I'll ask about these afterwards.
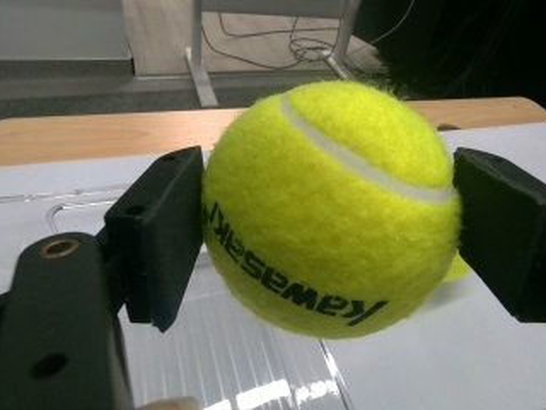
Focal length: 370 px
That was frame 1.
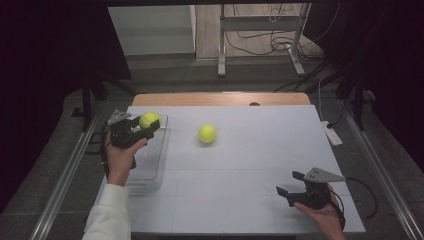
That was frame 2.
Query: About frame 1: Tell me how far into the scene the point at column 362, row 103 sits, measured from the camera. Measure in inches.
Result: The point at column 362, row 103 sits about 3.6 in away.
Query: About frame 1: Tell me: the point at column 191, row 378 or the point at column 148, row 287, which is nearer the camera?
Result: The point at column 148, row 287 is the nearer one.
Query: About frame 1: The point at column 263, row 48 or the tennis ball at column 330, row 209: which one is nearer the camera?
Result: Should be the tennis ball at column 330, row 209.
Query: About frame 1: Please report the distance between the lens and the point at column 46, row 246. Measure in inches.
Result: 3.0 in or so.
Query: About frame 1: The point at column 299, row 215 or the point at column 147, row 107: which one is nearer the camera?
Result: I'd say the point at column 299, row 215.
